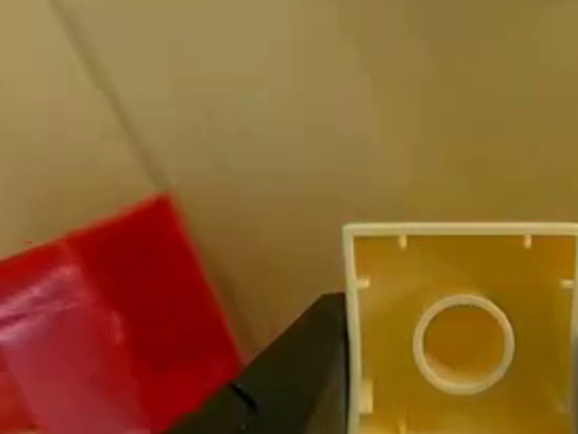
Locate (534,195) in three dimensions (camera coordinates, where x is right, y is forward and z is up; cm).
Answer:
(4.6, 12.5, 0.4)

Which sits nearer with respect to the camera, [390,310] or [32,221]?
[390,310]

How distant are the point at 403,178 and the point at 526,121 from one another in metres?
0.025

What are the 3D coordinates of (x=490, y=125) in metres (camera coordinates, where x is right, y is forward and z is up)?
(0.037, 0.124, 0.017)

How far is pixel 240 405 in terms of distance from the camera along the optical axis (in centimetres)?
7.1

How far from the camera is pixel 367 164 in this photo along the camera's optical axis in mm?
127

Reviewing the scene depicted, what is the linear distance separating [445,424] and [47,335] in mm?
63

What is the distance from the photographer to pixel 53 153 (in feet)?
0.441

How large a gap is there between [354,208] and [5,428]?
6.8 cm

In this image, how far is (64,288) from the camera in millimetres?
114

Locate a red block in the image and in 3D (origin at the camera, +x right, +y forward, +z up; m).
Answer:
[77,339], at (-0.032, 0.114, -0.019)

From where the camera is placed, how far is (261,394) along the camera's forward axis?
2.90 inches

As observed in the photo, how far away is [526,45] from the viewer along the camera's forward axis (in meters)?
0.120

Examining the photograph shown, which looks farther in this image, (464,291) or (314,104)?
(314,104)

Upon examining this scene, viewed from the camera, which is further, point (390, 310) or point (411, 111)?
point (411, 111)

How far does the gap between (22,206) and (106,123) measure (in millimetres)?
23

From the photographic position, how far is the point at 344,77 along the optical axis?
0.125 meters

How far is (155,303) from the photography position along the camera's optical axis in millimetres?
118

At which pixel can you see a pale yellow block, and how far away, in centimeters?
[466, 346], 9.5 centimeters
